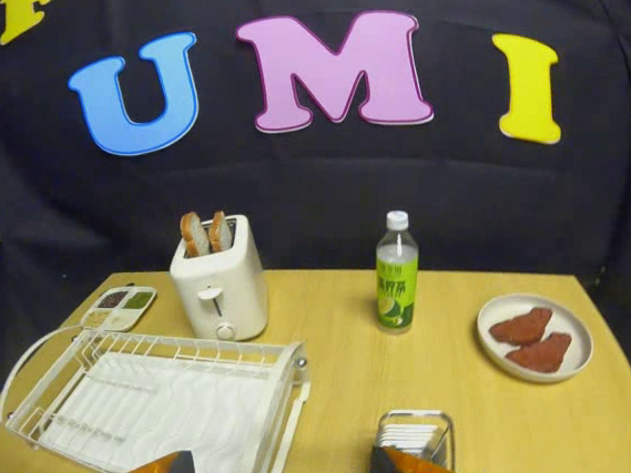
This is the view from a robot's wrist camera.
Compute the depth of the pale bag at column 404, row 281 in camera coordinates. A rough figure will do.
Not in this picture.
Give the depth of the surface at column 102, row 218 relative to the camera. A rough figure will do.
About 81 cm.
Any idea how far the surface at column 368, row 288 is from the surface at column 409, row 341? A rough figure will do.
About 17 cm.
